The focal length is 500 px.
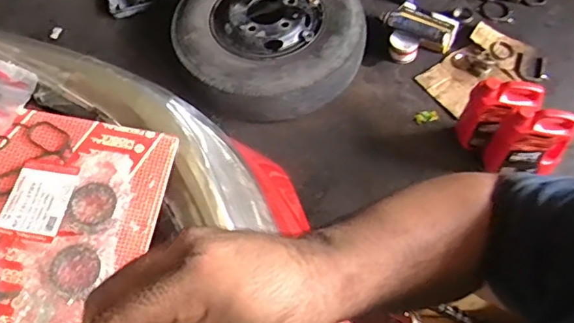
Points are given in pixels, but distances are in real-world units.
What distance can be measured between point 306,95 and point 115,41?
1089 mm

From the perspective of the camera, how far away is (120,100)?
693 millimetres

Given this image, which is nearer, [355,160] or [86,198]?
[86,198]

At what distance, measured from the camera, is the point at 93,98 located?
2.272 ft

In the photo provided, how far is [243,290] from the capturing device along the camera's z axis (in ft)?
0.72

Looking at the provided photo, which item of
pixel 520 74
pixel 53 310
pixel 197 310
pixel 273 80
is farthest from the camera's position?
pixel 520 74

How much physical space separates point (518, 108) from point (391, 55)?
2.077 feet

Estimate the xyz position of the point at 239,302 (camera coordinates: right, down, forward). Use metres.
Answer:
(-0.021, 0.061, 0.217)

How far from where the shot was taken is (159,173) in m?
0.65

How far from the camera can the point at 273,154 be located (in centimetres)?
189.9

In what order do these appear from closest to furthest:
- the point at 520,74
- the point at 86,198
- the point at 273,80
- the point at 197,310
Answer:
the point at 197,310
the point at 86,198
the point at 273,80
the point at 520,74

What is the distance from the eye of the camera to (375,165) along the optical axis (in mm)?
1866

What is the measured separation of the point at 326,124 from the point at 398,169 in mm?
319

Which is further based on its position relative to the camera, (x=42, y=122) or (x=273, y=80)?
(x=273, y=80)

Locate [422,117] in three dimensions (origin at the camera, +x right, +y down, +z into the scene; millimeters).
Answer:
(511, -167, 1850)

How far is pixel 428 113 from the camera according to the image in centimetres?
184.5

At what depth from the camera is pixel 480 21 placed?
1960 mm

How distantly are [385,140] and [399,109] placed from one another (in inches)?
5.92

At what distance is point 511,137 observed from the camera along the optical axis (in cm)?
154.9

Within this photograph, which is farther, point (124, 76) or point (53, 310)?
point (124, 76)

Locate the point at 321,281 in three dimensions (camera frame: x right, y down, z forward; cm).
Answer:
(1.7, 6.1, 25.0)

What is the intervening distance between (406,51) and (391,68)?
0.290ft

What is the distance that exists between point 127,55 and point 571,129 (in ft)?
6.33
